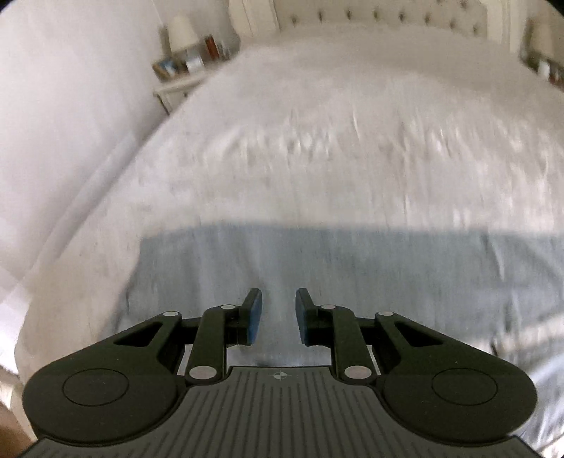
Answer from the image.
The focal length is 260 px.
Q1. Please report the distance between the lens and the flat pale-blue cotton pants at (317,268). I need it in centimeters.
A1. Looking through the camera, the flat pale-blue cotton pants at (317,268) is about 36.9 cm away.

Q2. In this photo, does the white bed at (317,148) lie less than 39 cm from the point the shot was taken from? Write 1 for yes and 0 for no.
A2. 0

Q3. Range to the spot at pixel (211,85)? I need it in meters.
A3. Relative to the camera, the spot at pixel (211,85) sits at a depth of 0.882 m.

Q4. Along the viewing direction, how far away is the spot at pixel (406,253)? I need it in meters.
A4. In camera coordinates, the spot at pixel (406,253) has a depth of 0.352 m.

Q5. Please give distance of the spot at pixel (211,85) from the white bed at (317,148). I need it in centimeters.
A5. Between the spot at pixel (211,85) and the white bed at (317,148), the distance is 64.5 cm.

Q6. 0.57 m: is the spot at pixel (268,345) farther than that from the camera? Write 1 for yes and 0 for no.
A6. 0

